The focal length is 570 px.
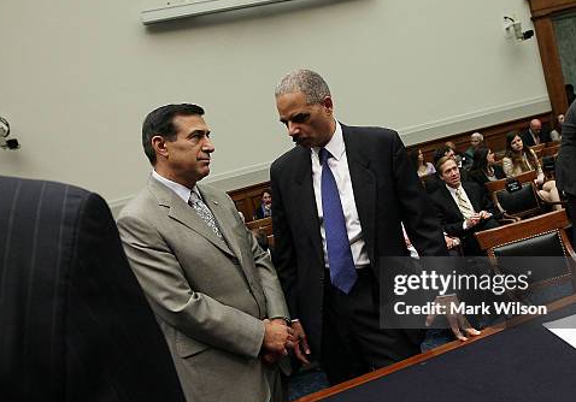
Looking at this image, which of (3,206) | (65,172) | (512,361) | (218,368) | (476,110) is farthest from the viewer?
(476,110)

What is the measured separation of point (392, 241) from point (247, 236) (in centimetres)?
56

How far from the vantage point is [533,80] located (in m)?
10.1

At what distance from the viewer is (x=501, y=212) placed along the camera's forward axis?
16.8 feet

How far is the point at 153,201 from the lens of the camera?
6.47 ft

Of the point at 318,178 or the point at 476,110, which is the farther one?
the point at 476,110

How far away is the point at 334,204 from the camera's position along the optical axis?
2.12 m

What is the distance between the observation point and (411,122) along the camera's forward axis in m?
9.65

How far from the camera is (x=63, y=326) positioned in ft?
1.60

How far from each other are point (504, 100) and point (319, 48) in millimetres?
3497

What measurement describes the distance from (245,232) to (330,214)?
348mm

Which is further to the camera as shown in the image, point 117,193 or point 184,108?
point 117,193

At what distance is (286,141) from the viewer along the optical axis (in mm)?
9154

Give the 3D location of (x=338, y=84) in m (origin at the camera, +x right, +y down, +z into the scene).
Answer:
(0.82, -1.90, 9.31)

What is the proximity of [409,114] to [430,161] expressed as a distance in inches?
34.8

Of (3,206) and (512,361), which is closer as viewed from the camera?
(3,206)

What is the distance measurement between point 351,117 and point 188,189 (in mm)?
7619

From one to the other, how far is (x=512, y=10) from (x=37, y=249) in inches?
428

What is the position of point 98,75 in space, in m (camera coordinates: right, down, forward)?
(-2.74, -1.82, 8.39)

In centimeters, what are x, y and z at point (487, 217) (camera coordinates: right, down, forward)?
(160, 13, 450)

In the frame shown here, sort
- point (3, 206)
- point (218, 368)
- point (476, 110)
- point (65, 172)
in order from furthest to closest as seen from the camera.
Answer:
point (476, 110)
point (65, 172)
point (218, 368)
point (3, 206)

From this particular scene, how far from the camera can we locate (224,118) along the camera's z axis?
892cm

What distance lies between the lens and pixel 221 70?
29.0ft
